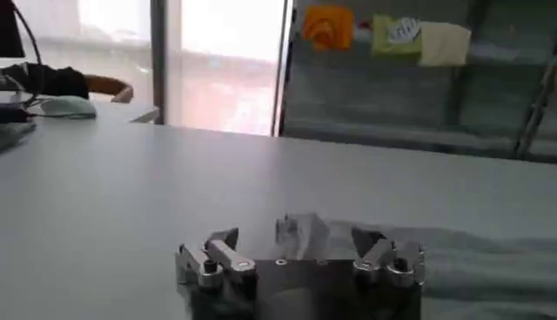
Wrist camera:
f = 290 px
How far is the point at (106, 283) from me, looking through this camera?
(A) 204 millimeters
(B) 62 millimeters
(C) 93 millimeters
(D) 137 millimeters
A
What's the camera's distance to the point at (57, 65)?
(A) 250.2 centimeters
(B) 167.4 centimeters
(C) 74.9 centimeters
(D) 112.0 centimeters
B
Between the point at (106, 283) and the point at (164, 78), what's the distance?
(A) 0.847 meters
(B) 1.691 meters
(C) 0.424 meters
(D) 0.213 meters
B
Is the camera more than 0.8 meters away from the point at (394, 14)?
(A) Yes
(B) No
A
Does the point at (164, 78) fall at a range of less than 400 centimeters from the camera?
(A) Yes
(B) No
A
